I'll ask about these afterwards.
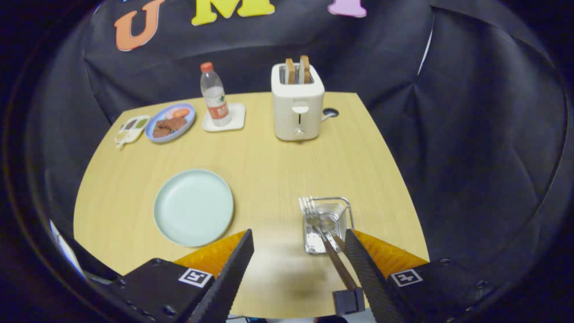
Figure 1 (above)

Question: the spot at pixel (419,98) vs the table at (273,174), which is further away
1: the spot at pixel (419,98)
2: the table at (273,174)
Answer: 1

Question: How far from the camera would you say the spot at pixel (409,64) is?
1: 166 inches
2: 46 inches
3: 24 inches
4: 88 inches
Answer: 3

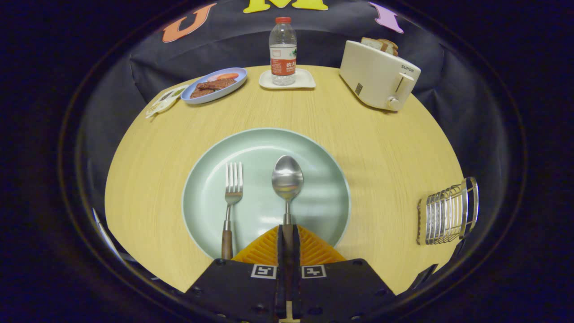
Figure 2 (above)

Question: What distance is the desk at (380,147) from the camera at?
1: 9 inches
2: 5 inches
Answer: 1

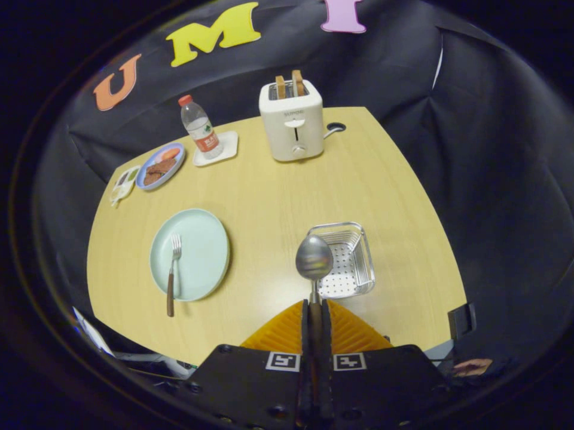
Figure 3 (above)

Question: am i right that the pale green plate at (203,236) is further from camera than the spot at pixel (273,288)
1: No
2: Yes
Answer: 2

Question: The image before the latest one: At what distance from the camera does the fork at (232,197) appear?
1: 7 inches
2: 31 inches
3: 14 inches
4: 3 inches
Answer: 1

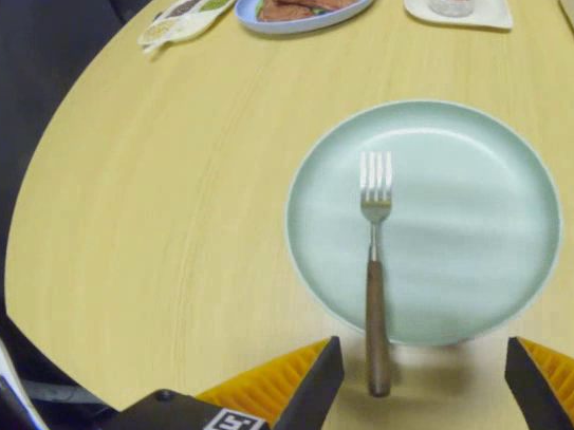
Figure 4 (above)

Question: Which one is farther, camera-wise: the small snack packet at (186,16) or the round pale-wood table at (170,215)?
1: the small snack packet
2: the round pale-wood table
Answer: 1

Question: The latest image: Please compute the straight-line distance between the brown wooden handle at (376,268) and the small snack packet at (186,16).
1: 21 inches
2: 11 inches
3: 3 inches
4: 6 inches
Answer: 1

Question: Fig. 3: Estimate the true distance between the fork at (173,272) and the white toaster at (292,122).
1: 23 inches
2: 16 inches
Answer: 2

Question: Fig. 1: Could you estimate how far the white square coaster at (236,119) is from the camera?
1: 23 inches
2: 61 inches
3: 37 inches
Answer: 1

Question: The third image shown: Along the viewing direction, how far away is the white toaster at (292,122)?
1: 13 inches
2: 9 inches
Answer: 1

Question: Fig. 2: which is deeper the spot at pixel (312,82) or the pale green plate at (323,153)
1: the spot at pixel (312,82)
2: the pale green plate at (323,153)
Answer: 1

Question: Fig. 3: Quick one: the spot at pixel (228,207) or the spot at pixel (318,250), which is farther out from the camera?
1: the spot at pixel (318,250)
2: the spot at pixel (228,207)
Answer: 2

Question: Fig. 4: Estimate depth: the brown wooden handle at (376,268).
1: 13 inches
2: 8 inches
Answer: 2

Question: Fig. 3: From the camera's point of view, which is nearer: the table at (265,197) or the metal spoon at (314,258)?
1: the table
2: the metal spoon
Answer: 2

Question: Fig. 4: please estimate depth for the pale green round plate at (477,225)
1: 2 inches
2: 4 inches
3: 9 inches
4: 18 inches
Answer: 3

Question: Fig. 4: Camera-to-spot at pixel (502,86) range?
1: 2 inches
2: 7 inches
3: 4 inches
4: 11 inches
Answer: 4

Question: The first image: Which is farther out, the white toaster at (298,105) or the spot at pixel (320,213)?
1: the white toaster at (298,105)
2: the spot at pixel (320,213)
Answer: 1

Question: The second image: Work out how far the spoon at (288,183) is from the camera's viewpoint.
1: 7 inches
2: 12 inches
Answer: 1

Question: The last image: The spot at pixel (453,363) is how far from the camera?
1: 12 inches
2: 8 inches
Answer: 2

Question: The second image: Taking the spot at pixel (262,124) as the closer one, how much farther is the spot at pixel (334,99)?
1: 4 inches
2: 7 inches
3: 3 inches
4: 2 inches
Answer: 4

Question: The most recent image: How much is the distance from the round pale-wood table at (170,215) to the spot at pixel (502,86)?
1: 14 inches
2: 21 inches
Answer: 1

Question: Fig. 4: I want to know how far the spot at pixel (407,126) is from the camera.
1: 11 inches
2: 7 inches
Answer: 1

